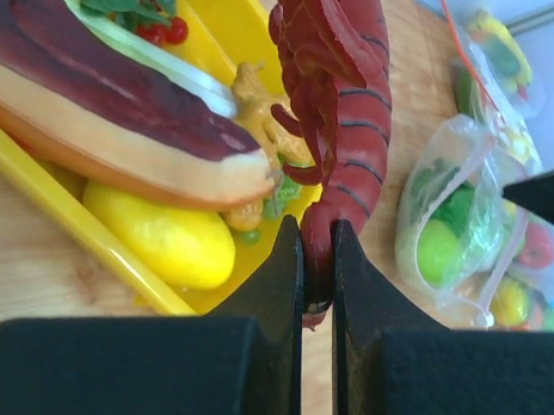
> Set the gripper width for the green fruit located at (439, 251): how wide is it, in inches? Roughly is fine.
2
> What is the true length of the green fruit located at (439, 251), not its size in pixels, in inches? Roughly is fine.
3
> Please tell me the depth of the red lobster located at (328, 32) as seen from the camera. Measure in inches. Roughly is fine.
6
